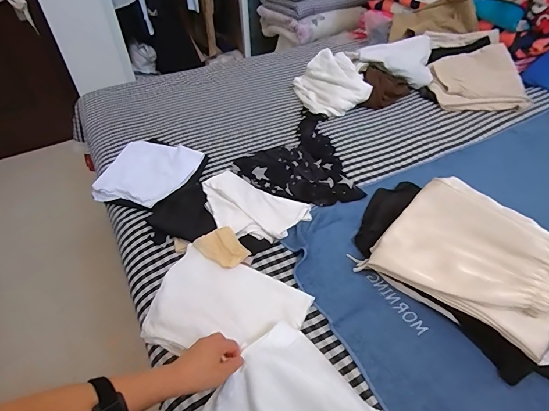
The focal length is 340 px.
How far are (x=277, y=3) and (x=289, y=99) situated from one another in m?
1.431

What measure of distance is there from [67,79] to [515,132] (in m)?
2.502

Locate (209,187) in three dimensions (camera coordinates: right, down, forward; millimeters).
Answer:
(-169, -46, 876)

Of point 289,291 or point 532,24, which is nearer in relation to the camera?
point 289,291

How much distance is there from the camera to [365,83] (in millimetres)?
1291

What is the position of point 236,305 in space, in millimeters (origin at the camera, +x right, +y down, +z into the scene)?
(-80, 208, 702)

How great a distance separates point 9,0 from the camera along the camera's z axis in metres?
1.776

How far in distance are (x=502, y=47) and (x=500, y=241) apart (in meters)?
1.085

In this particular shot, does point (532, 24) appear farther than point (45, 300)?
No

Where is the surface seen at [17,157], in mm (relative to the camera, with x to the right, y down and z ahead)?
(-1761, -332, 2237)

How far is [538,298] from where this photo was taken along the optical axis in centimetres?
62.5

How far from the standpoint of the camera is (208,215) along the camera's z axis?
0.830 meters

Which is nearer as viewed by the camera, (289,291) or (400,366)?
(400,366)

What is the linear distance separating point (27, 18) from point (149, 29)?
792mm

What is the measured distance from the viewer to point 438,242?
2.441 ft

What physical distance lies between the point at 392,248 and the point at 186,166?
0.614 meters

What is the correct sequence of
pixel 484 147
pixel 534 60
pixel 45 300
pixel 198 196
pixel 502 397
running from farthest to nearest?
pixel 45 300
pixel 534 60
pixel 484 147
pixel 198 196
pixel 502 397

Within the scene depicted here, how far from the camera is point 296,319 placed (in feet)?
2.209

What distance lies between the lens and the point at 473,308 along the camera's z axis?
65.5 cm

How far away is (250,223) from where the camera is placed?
0.833 metres

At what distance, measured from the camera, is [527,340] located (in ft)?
2.020

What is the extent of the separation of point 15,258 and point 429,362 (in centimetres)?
199.6

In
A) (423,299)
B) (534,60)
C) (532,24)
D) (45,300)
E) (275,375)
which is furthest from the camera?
(45,300)
